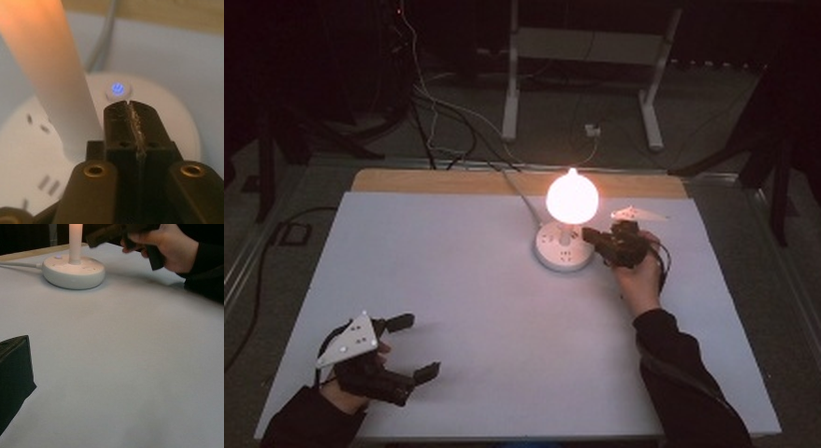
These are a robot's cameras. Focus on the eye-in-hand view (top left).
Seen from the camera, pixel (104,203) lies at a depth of 2.4 inches.
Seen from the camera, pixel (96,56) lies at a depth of 9.6 inches.
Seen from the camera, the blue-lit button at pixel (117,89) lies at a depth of 6.7 inches.
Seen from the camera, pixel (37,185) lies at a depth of 5.4 inches.
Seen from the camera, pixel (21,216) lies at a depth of 2.3 inches.
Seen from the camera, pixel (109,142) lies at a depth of 3.3 inches.
